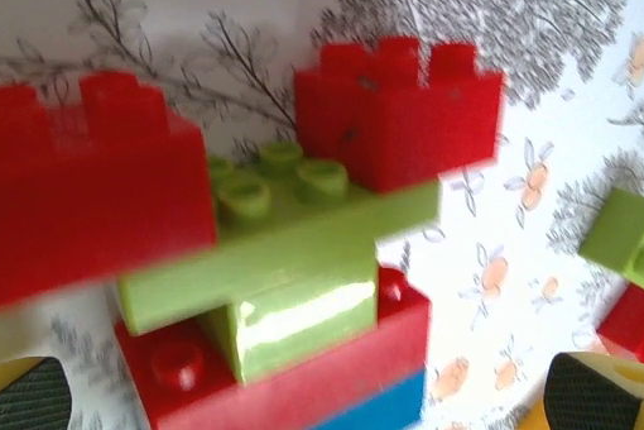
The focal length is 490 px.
Along the camera's viewing axis, the small green brick located at (264, 333) is 9 cm out.
Lengthwise, the small green brick located at (264, 333) comes in at around 3 cm.
